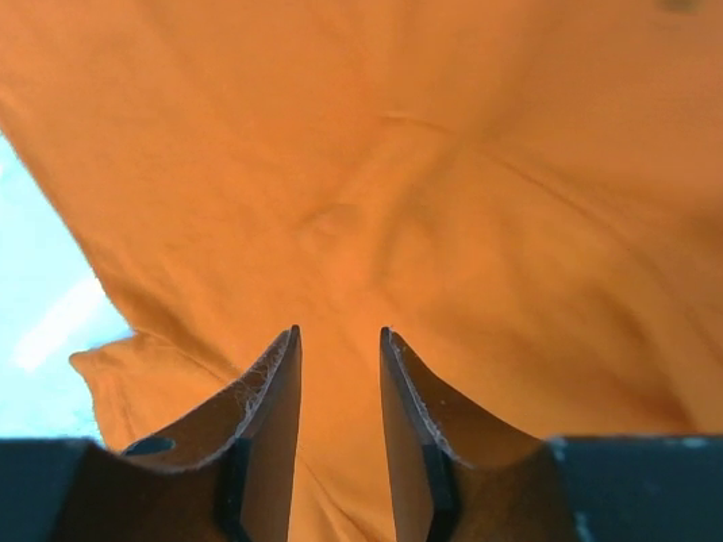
Input: Who's farther from the camera here, the spot at pixel column 72, row 339 or the spot at pixel column 260, row 465? Answer in a sentence.
Output: The spot at pixel column 72, row 339 is further.
Input: What's the spatial distance between the spot at pixel column 23, row 131 and the spot at pixel column 703, row 400? Answer in a sentence.
Output: It's about 0.315 meters.
Input: Is the spot at pixel column 331, row 260 less than 0.09 meters from the camera? Return a boolean.
Output: false
Input: Estimate the distance between the camera and the spot at pixel column 23, row 131. Answer in a sentence.
Output: I'd estimate 0.252 meters.
Input: Please compute the straight-line distance between the spot at pixel column 260, row 465 and the spot at pixel column 303, row 261. Tell me briefly.
Output: Best guess: 0.154 meters.
Input: How far does the spot at pixel column 703, row 400 lie from the point of view of this shot? Tell me briefly.
Output: Roughly 0.189 meters.
Input: So how far away from us is the spot at pixel column 323, row 498 in this picture? Tell me briefly.
Output: 0.250 meters.
Input: I'd like the distance from the camera to the spot at pixel column 303, row 261. Answer in a sentence.
Output: That's 0.225 meters.
